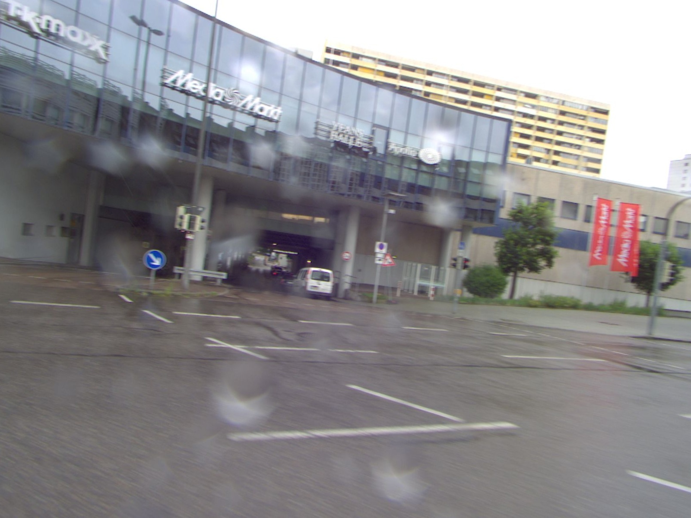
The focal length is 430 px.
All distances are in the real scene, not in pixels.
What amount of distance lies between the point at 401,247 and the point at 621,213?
16491 mm

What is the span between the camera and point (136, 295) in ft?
42.3

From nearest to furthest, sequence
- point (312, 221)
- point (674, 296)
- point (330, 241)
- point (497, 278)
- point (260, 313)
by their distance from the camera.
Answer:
1. point (260, 313)
2. point (497, 278)
3. point (312, 221)
4. point (330, 241)
5. point (674, 296)

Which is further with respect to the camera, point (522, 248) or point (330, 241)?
point (330, 241)

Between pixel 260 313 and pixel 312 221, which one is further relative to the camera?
pixel 312 221

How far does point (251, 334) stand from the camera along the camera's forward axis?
26.6 feet

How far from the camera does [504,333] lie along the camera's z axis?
13787 mm

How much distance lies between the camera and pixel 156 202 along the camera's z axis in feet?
106

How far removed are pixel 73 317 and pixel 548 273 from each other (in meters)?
38.3

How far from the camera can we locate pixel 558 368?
837 centimetres

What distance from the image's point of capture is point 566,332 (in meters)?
16.7

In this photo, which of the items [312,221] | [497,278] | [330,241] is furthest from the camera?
[330,241]

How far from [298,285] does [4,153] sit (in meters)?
16.1

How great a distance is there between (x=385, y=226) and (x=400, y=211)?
7.23 m

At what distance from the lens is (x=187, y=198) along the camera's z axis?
32528mm

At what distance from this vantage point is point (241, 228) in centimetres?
3509

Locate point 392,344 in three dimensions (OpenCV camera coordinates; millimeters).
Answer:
(983, 1712, 8817)

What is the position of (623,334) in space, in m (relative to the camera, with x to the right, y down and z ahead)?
(11.41, 2.98, 17.55)

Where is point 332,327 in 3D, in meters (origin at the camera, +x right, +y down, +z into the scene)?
(-0.32, 1.65, 10.55)

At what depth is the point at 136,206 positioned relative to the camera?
3186cm

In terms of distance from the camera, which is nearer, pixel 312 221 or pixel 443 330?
pixel 443 330

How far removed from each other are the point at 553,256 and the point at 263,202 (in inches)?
871

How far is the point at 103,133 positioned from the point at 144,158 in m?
2.71
